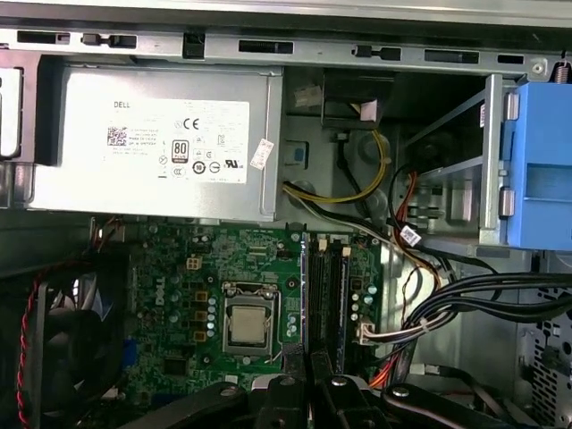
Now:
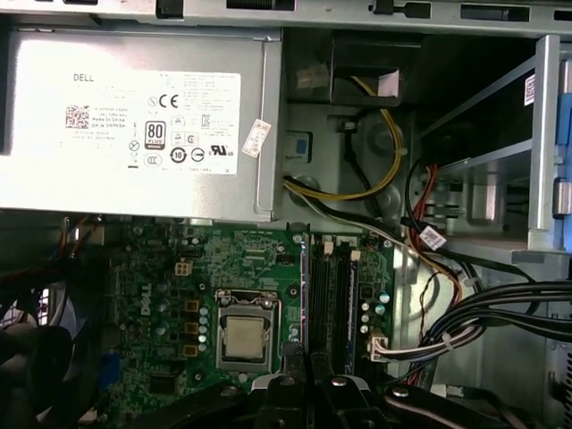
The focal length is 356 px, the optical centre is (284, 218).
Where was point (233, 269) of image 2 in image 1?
[238, 264]
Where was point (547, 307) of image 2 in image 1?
[516, 293]
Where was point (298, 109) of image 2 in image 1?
[296, 122]
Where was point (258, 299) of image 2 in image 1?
[260, 291]
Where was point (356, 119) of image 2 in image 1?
[347, 130]
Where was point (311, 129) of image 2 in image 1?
[308, 139]
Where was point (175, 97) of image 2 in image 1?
[196, 121]
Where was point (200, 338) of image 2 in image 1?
[209, 325]
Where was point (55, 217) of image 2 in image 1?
[85, 217]
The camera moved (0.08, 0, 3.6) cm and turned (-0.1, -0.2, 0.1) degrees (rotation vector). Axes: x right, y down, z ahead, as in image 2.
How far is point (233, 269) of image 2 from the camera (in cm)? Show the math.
Match in image 1: (238, 264)
Lens distortion: small
Without the rotation = (238, 264) rotated by (0.1, 0.2, -0.1) degrees = (239, 263)
Parallax in x = 239 − 233 = 6 px, too small to triangulate
Estimated depth ≈ 29.0 cm
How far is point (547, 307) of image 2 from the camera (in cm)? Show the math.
Match in image 1: (516, 293)
Lens distortion: small
Without the rotation = (516, 293) rotated by (0.1, 0.2, -0.1) degrees = (518, 292)
Parallax in x = 518 − 547 = -29 px
Pixels from centre = 518 − 284 = 234 px
Depth = (focal length × move right − pixels from centre × move ahead) ÷ parallax = (356 × 0.08 − 234 × 3.6) ÷ (-29) = (28.48 − 842.4) ÷ (-29) = -813.92 ÷ (-29) = 28.1 cm
